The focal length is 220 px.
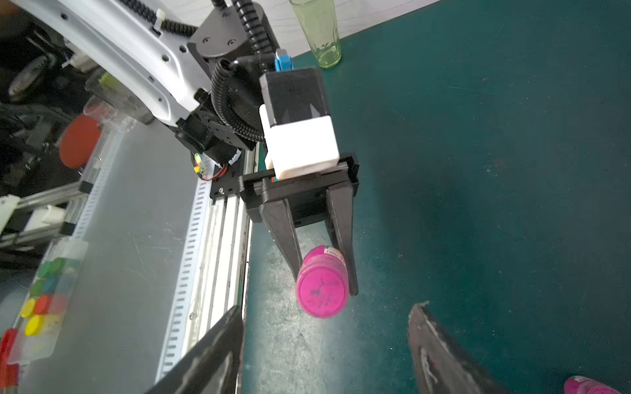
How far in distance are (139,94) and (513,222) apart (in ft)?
1.829

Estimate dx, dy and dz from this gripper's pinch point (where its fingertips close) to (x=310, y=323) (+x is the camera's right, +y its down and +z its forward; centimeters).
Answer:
(-1.8, 12.9, 22.9)

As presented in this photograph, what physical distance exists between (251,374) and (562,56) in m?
0.699

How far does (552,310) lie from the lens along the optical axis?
0.841ft

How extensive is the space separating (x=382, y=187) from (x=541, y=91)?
0.300 m

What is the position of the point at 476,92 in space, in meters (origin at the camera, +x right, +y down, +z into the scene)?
(0.279, -0.169, 0.401)

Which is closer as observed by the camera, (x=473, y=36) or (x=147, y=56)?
(x=147, y=56)

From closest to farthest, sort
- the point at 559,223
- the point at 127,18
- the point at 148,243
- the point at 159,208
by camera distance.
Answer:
the point at 127,18
the point at 559,223
the point at 148,243
the point at 159,208

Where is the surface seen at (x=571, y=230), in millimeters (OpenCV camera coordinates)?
(318, 46, 281)

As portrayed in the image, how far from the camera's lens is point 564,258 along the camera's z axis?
0.272 m

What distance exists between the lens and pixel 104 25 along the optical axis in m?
0.236

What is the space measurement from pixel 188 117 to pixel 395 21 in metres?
0.522

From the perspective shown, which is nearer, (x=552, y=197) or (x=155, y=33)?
(x=155, y=33)

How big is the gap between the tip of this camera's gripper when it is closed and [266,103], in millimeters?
99

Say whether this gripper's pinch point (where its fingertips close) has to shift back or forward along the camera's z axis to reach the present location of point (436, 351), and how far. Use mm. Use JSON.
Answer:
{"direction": "back", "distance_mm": 21}

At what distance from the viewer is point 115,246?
0.507m

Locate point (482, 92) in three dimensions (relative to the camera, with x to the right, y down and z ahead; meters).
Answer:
(0.289, -0.168, 0.398)

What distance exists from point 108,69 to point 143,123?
476 mm

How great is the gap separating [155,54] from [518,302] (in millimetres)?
512

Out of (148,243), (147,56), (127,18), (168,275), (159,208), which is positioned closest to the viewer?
(127,18)

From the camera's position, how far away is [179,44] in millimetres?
258

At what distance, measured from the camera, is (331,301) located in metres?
0.136

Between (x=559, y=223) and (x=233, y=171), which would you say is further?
(x=233, y=171)

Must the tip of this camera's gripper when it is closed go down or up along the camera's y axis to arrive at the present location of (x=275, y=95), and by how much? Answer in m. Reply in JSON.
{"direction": "up", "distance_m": 0.097}

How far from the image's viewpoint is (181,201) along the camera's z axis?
503 millimetres

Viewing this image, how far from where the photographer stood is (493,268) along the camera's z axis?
0.289 metres

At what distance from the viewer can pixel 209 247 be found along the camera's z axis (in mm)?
425
